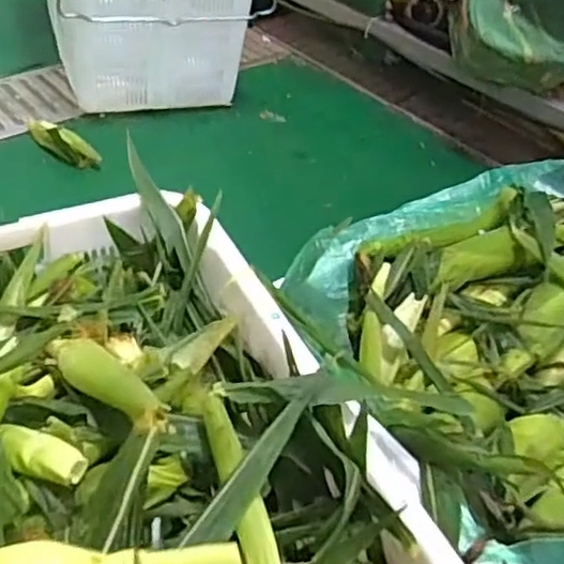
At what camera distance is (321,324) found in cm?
76.4

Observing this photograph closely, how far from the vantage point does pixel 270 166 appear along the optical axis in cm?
153.4

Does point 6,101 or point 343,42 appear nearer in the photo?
point 6,101

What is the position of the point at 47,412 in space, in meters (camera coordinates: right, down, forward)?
(-0.202, 0.109, 0.613)

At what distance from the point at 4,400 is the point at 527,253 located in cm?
65.3

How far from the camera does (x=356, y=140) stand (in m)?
1.648

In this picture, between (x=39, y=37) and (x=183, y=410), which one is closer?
(x=183, y=410)

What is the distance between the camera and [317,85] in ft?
6.211

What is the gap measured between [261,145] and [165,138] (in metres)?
0.241

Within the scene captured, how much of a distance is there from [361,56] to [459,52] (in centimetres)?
45.8

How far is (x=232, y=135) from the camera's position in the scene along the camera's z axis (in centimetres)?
163.8

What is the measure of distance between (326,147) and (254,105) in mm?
276

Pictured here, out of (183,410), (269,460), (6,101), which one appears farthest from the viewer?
(6,101)

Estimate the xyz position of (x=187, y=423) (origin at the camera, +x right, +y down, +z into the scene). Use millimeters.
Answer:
(-81, 117, 616)

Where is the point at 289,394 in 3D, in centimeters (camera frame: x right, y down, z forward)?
(0.6, 9.2, 61.2)

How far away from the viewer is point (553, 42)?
145.0 centimetres

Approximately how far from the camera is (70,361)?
0.644 meters

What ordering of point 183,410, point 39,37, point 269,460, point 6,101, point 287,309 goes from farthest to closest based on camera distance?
1. point 39,37
2. point 6,101
3. point 287,309
4. point 183,410
5. point 269,460

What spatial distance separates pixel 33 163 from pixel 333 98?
80.3 centimetres

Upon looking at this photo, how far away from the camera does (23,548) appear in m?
0.337

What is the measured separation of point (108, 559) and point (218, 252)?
44.8 cm

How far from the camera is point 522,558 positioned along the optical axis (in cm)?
61.6
